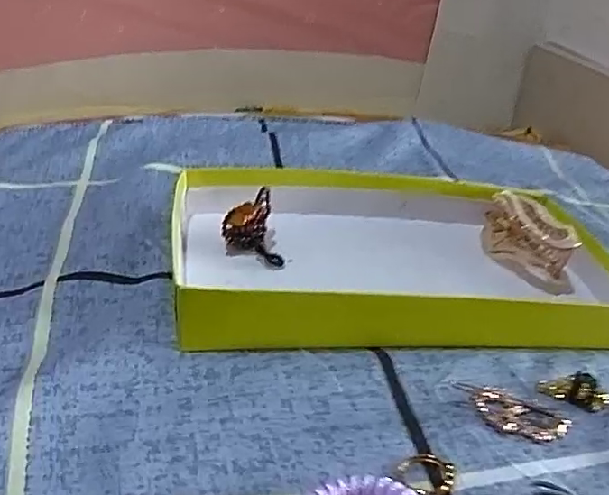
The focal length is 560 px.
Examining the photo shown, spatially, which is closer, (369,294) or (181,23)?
(369,294)

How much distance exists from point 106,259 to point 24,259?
54 mm

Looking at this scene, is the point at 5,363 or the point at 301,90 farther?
the point at 301,90

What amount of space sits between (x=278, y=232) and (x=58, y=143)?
26.5cm

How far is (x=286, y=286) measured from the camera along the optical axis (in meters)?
0.30

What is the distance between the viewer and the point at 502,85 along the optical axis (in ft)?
5.03

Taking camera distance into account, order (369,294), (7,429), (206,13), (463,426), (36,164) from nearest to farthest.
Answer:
(7,429)
(463,426)
(369,294)
(36,164)
(206,13)

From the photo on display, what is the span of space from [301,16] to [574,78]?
708 millimetres

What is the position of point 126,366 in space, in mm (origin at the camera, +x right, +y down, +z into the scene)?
(-79, 50, 232)

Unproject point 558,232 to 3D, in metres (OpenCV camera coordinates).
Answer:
(0.170, -0.018, 0.351)

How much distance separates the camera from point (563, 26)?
138.0 centimetres

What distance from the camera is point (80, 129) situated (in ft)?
1.71

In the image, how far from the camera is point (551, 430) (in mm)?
225

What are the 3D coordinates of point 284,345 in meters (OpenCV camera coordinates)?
(-0.009, 0.045, 0.250)

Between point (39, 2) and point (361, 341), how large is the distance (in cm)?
136.7

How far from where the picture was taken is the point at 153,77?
54.24 inches

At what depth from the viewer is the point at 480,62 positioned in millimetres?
1493

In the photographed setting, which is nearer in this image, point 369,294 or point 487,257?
point 369,294

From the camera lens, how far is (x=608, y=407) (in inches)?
9.76

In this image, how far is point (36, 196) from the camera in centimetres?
38.7

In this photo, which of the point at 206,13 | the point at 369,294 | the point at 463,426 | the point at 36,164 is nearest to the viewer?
the point at 463,426

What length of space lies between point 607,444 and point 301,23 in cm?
135.7

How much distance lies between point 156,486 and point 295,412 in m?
0.07
